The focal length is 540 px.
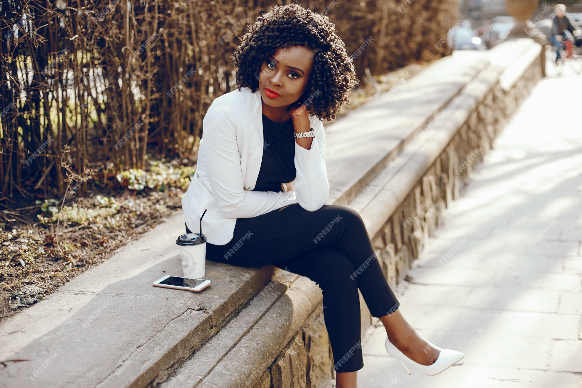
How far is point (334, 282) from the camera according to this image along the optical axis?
2225 mm

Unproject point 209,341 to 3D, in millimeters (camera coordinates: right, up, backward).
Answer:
(-297, -540, -1963)

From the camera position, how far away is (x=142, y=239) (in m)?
2.79

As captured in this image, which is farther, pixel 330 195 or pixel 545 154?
pixel 545 154

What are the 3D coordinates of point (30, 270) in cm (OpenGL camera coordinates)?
(-116, -34, -239)

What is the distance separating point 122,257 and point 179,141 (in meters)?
1.61

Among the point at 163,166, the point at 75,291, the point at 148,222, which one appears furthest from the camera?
the point at 163,166

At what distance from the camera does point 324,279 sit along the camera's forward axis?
225 centimetres

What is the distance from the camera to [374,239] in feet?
10.6

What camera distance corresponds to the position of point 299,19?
2277 mm

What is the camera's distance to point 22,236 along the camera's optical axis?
262cm

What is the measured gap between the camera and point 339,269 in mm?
2232

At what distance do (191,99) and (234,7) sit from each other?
0.88 meters

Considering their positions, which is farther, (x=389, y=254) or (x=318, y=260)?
(x=389, y=254)

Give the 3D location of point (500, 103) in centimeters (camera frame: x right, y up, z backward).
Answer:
(294, 127, -749)

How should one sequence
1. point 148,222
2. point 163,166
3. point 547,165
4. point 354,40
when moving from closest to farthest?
point 148,222 → point 163,166 → point 547,165 → point 354,40

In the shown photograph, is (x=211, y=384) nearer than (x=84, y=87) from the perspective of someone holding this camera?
Yes

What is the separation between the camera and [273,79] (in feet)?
7.38

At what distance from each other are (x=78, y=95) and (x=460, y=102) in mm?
4091

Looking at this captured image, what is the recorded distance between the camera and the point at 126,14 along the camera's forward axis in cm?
315

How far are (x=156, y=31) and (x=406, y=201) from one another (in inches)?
82.8

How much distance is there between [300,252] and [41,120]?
1682 mm

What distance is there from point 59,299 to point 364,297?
1.26 metres
